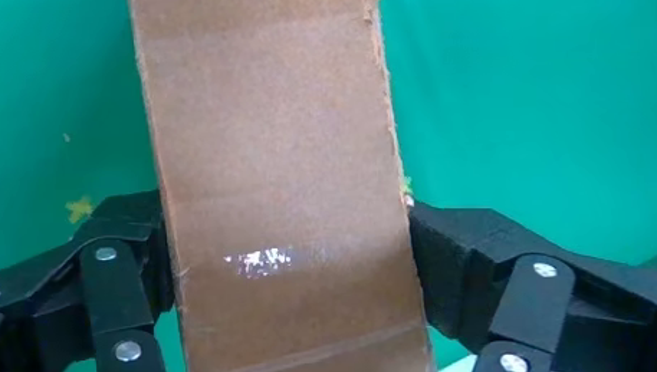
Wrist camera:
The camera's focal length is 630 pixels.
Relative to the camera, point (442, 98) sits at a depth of 41.9 centimetres.
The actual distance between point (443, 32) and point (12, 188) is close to 28.0 centimetres.
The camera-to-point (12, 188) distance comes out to 33.0 centimetres.
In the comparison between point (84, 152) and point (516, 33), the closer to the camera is point (84, 152).
